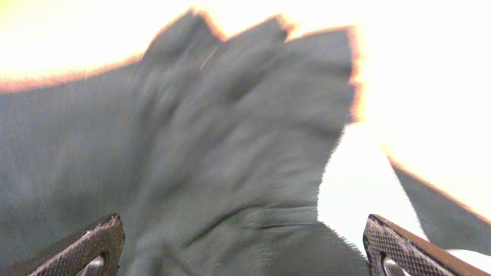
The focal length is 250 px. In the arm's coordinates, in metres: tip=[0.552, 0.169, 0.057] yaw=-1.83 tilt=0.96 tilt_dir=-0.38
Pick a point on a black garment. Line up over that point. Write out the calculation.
Black garment: pixel (182, 142)
Where the gripper would land: (226, 242)
Error right in the picture ≈ -0.034 m
Error up in the picture ≈ 0.065 m
Picture right, in the arm's axes = (cos(yaw), sin(yaw)) = (cos(-1.83), sin(-1.83)) = (-0.256, -0.967)
Picture up, in the arm's axes = (-sin(yaw), cos(yaw)) = (0.967, -0.256)
Move = error right × picture right + error up × picture up = -0.034 × (-0.256, -0.967) + 0.065 × (0.967, -0.256) = (0.072, 0.016) m
Goal = tip + move = (0.552, 0.169) + (0.072, 0.016) = (0.624, 0.185) m
Distance to move = √(0.072² + 0.016²) = 0.074 m
Lined up before the move (within 0.02 m)? 0.074 ≥ 0.02, so no
